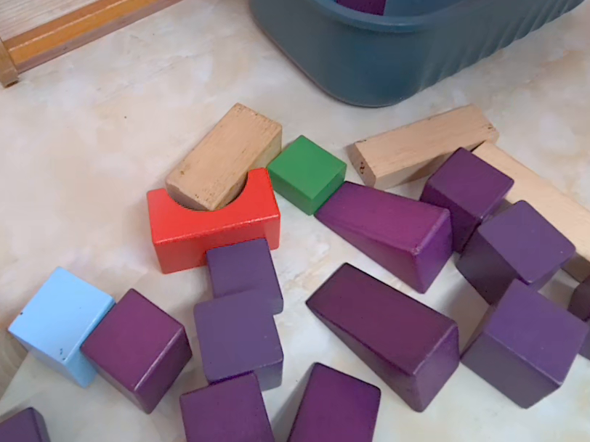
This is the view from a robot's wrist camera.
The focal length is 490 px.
If the robot collected items in top-down order as shown in the photo, which of the light blue block seen at (69, 305) or the green cube seen at (306, 169) would be collected later?
The light blue block.
If y grows downward from the top of the photo, does the light blue block seen at (69, 305) have a bigger y than the green cube seen at (306, 169)?
Yes.
Someone behind the camera is looking at the light blue block seen at (69, 305). Which way should they turn their head to see the green cube seen at (306, 169), right or left?
Right.
